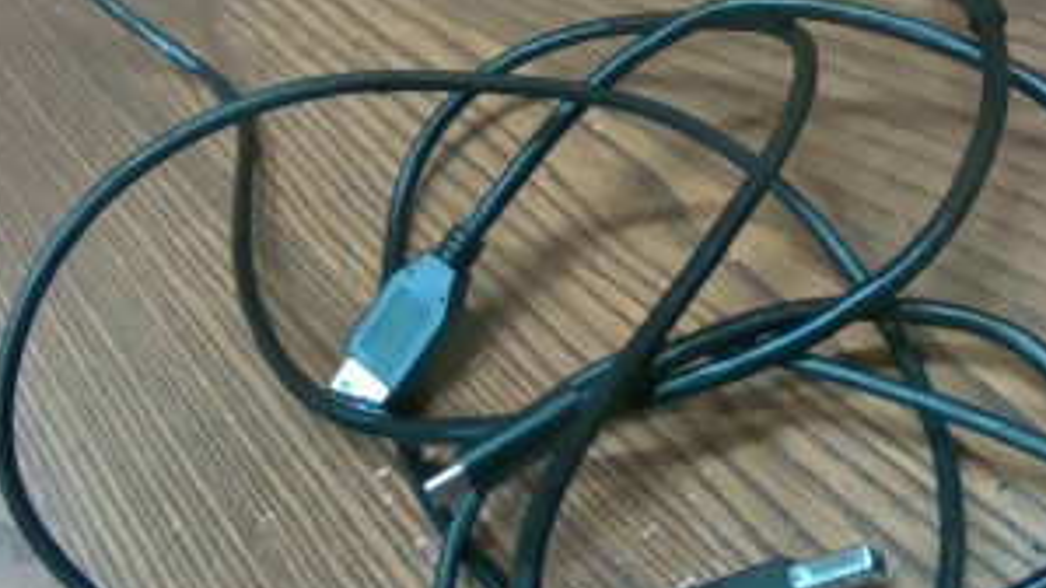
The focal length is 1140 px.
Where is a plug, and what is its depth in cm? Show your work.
Pixel: (400, 330)
Endpoints: (365, 403), (439, 256)
Size in the image = sqrt((439 - 365)^2 + (403 - 256)^2) = 165 px
Actual size: about 3.4 cm
Distance from the camera = focal length * actual size / size in the image = 1140 * 3.4 / 165 = 23.5 cm
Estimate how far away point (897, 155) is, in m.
0.233
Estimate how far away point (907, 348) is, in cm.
20.6
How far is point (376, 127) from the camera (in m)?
0.297
